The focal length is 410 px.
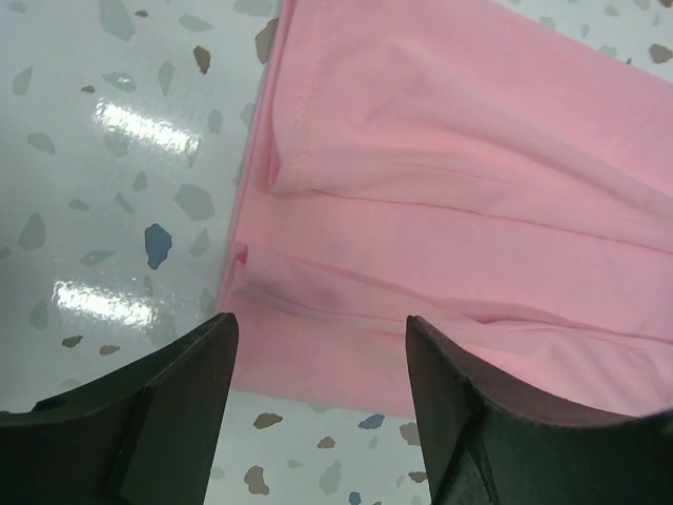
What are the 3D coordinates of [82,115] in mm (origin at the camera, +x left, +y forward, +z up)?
(118, 183, 63)

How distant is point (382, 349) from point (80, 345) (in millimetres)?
154

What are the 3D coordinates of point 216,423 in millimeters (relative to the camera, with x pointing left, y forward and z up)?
(38, 123, -50)

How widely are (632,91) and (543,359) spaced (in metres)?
0.183

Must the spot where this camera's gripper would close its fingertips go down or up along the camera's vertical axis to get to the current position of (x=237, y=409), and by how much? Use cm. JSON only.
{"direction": "down", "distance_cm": 5.8}

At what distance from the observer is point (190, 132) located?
0.642 ft

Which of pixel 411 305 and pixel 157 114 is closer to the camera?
pixel 157 114

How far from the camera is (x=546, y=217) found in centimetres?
25.5

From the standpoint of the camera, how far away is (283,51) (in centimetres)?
20.2

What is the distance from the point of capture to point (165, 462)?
8.7 cm

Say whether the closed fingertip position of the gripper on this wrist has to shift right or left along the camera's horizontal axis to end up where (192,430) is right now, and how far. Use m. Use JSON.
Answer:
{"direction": "left", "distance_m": 0.030}

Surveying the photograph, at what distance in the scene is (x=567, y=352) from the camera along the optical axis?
27.1 cm

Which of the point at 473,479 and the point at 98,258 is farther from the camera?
the point at 98,258

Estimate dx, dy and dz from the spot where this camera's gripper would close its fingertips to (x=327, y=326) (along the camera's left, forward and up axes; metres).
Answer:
(0.000, 0.077, -0.014)

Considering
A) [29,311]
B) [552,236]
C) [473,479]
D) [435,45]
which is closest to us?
[473,479]

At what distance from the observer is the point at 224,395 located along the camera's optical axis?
0.432 ft

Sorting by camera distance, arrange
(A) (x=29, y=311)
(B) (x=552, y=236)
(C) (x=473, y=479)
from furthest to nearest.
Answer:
1. (B) (x=552, y=236)
2. (A) (x=29, y=311)
3. (C) (x=473, y=479)

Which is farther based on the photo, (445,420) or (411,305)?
(411,305)

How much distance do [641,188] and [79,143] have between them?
333 mm

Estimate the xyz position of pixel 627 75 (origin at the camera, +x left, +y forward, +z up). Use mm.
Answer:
(-181, 259, 115)

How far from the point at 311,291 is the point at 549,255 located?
0.155 metres

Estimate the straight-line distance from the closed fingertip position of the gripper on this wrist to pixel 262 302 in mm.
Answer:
75

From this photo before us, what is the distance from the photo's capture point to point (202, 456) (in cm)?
11.1

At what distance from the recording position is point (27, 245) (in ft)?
0.601

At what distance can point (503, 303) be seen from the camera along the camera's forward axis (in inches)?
10.00

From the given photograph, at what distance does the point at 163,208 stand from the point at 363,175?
102 mm

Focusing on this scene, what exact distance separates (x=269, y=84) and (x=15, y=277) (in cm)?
14.8
